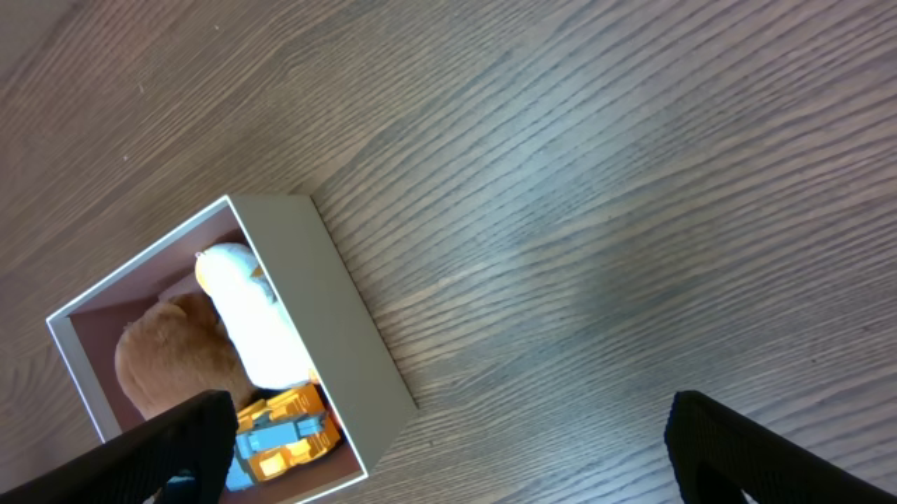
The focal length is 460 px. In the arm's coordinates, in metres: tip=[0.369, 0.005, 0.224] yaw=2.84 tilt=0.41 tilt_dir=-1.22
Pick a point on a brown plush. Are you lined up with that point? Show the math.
Brown plush: at (175, 352)
Spot straight below the gripper: (531, 265)
Gap right in the picture: about -0.252 m
Gap up in the picture: about -0.066 m
Picture right, in the arm's axes = (cos(yaw), sin(yaw)) = (cos(2.84), sin(2.84)) = (-0.955, 0.297)
Picture up, in the arm's axes = (-sin(yaw), cos(yaw)) = (-0.297, -0.955)
Move = gap right * picture right + gap up * picture up = -0.252 * (-0.955, 0.297) + (-0.066) * (-0.297, -0.955) = (0.260, -0.012) m
Goal = tip + move = (0.369, 0.005) + (0.260, -0.012) = (0.629, -0.007) m
Distance to move = sqrt(0.260^2 + (-0.012)^2) = 0.260 m
Lined up (within 0.02 m)? 0.260 >= 0.02, so no
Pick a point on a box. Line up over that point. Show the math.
Box: at (275, 221)
Spot straight below the gripper: (531, 265)
Gap right in the picture: about -0.167 m
Gap up in the picture: about 0.031 m
Picture right, in the arm's axes = (cos(yaw), sin(yaw)) = (cos(2.84), sin(2.84)) = (-0.955, 0.297)
Picture up, in the arm's axes = (-sin(yaw), cos(yaw)) = (-0.297, -0.955)
Move = gap right * picture right + gap up * picture up = -0.167 * (-0.955, 0.297) + 0.031 * (-0.297, -0.955) = (0.150, -0.079) m
Goal = tip + move = (0.369, 0.005) + (0.150, -0.079) = (0.519, -0.074) m
Distance to move = sqrt(0.150^2 + (-0.079)^2) = 0.170 m
Lined up to begin with (within 0.02 m)? 0.170 >= 0.02, so no
